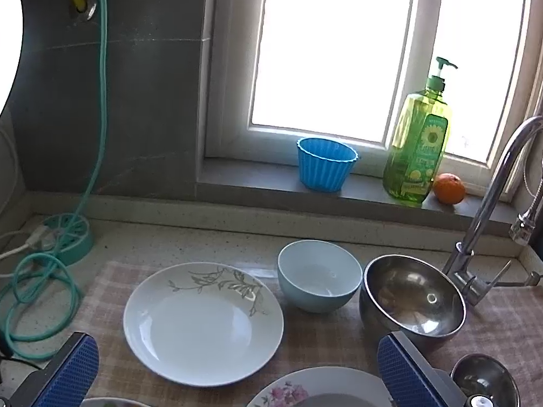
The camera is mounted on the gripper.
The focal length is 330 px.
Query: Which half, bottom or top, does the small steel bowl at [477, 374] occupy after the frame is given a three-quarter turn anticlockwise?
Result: Bottom.
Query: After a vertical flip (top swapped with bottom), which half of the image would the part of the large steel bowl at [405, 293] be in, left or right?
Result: Right.
